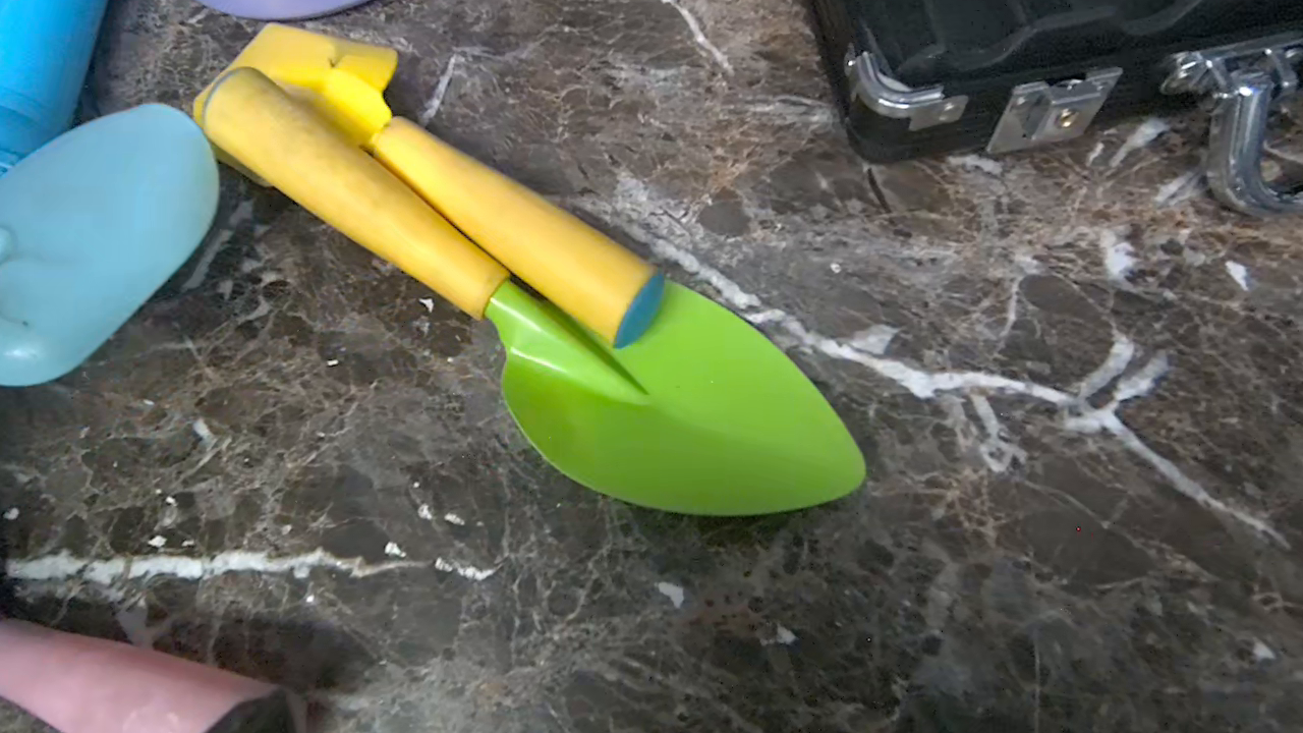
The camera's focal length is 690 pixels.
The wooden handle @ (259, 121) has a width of one inch.
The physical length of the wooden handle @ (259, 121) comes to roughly five inches.
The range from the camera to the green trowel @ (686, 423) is eight inches.
